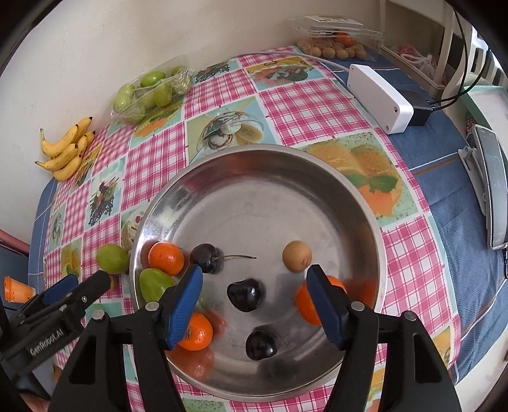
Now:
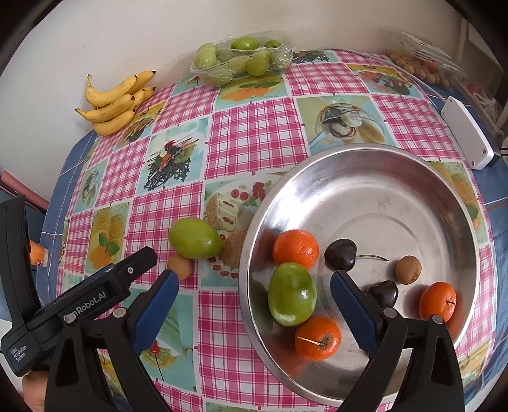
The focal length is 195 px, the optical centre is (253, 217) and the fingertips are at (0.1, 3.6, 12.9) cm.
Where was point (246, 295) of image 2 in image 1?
[134, 299]
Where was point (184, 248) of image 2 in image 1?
[104, 268]
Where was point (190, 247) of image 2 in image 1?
[106, 266]
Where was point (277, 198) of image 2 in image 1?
[148, 220]
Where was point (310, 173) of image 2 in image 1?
[174, 192]
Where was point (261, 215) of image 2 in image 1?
[139, 235]
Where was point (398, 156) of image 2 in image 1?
[258, 152]
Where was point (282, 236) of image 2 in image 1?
[151, 249]
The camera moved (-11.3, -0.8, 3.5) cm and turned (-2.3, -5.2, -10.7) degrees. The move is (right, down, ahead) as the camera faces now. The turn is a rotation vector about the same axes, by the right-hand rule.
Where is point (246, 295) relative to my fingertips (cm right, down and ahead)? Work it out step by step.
In image 1: (134, 299)
Lens distortion: too large to triangulate
Depth ≈ 13.9 cm
Right of the camera ≈ -0.5 cm
Down from the camera ≈ 5.9 cm
Offset = (right, down, depth) - fingertips = (-0.5, 5.9, 13.9) - (0.1, 3.6, 12.9) = (-0.6, 2.3, 1.0) cm
Is that point where the fingertips would close? no
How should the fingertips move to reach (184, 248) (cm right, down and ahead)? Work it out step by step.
In image 1: (104, 268)
Lens distortion: too large to triangulate
Depth ≈ 17.1 cm
Right of the camera ≈ -6.4 cm
Down from the camera ≈ 2.9 cm
Offset = (right, down, depth) - fingertips = (-6.4, 2.9, 17.1) - (0.1, 3.6, 12.9) = (-6.5, -0.7, 4.2) cm
Is that point where the fingertips would close? no
